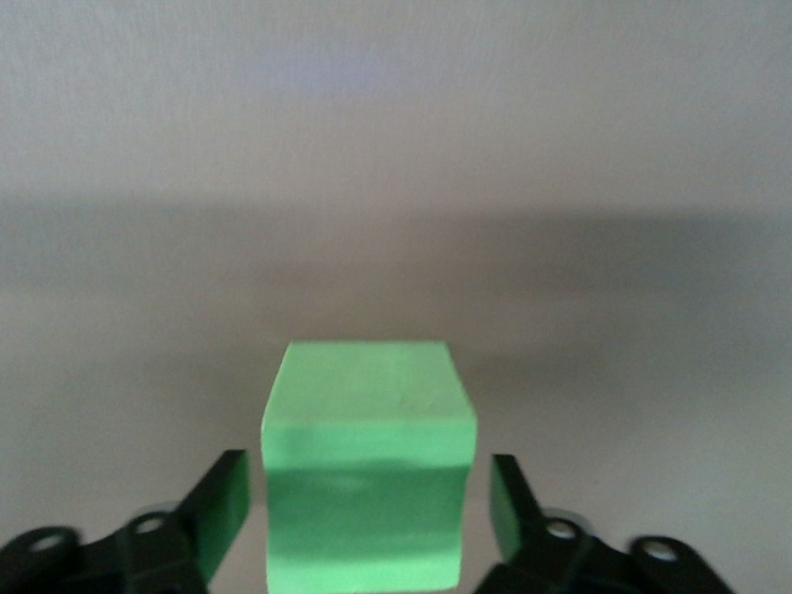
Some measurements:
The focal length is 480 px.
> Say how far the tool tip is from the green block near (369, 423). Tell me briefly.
Estimated at 4.9 cm.
